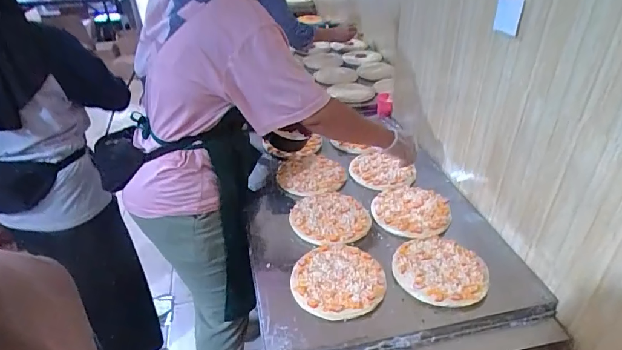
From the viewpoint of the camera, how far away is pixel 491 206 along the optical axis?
1.07 m

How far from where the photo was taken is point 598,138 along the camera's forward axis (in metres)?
0.71

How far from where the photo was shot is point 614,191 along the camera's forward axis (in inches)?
27.22

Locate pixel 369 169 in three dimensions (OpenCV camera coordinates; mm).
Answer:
(182, -18, 1257)

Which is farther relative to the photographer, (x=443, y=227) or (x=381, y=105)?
(x=381, y=105)

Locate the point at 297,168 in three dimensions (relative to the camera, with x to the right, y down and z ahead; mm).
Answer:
(-41, -21, 1231)

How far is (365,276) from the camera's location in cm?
86.5

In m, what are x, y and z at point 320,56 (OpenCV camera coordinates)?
(0.056, -0.663, 2.284)

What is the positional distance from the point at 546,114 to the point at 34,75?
122.7cm

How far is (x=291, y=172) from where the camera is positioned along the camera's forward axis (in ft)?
4.06

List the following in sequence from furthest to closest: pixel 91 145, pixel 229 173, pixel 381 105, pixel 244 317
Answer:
pixel 381 105 → pixel 91 145 → pixel 244 317 → pixel 229 173

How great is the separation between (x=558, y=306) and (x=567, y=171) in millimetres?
282

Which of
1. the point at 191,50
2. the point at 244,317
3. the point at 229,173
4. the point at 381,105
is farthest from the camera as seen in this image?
the point at 381,105

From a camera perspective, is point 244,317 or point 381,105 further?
point 381,105

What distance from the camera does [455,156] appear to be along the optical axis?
1259mm

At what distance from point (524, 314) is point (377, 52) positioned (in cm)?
178.8

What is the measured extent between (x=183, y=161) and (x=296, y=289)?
389 millimetres

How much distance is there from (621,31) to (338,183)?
732 millimetres

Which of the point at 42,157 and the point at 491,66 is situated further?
the point at 42,157

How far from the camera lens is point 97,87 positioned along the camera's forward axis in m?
1.23

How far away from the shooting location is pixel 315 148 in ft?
4.44

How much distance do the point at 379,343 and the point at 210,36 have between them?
71.7 cm

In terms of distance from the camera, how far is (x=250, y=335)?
5.344ft
